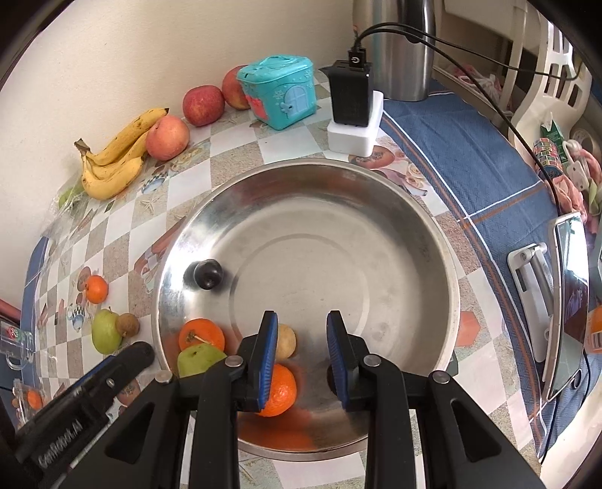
Tell me the distance from the viewpoint to the spot at pixel (413, 122).
(1) 39.8 centimeters
(2) 23.7 centimeters
2
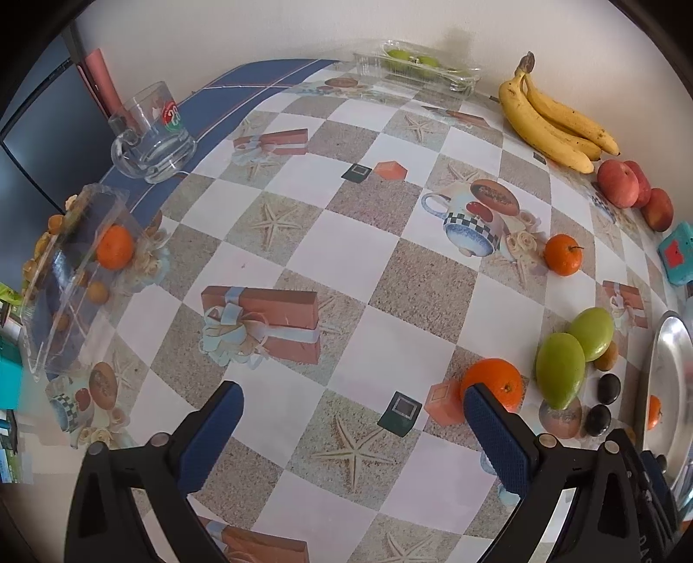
Tell me the distance from the viewpoint to the spot at pixel (480, 385).
(1) 21.6 centimeters
(2) 4.7 centimeters
(3) 10.1 centimeters
3
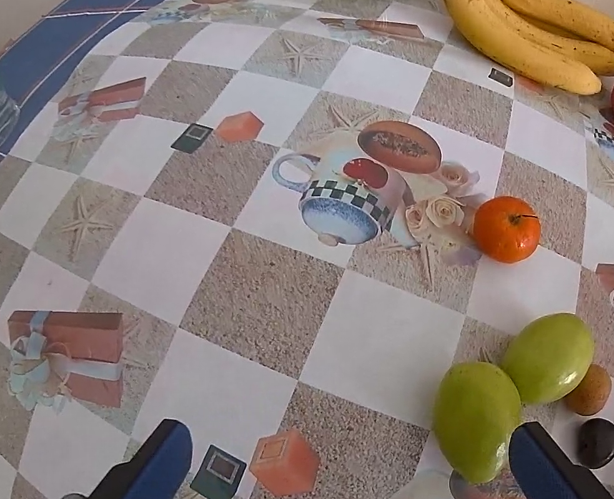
Tell me the distance from the viewpoint to the spot at pixel (495, 305).
(1) 18.0 centimeters
(2) 4.3 centimeters
(3) 8.8 centimeters
1
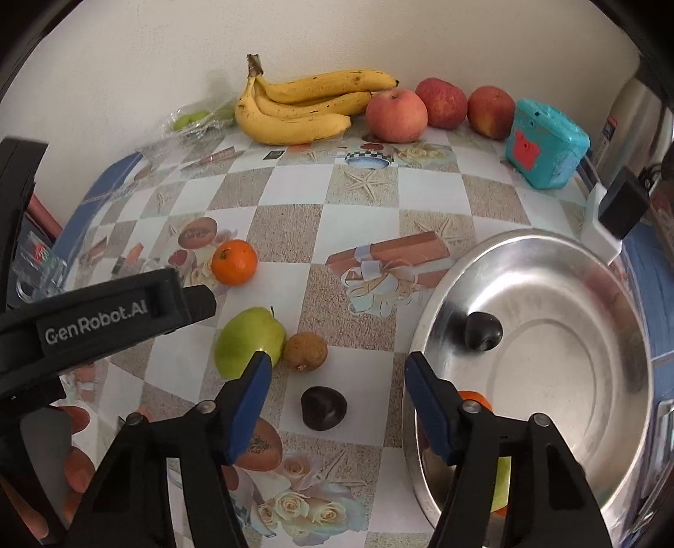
Tell me the distance from the viewpoint to the spot at pixel (137, 208).
(1) 12.9 centimeters
(2) 2.8 centimeters
(3) 28.0 centimeters
(4) 6.0 centimeters
3
